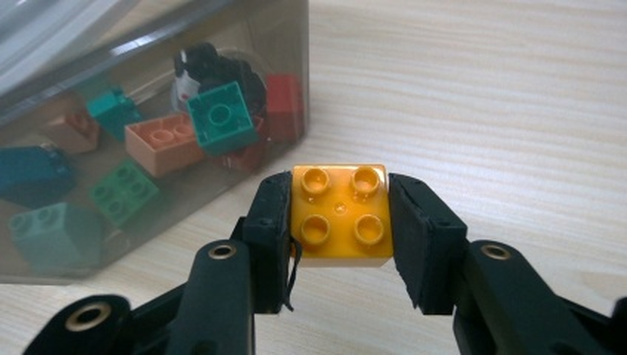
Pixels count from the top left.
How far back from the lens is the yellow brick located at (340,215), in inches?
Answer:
4.1 in.
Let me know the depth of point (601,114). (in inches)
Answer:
8.5 in.
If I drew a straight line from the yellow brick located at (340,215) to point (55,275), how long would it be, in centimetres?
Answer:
17.1 cm.
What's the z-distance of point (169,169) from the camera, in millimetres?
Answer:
161 mm.
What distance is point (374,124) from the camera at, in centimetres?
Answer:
23.0 cm.
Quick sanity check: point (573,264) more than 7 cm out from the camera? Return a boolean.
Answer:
True
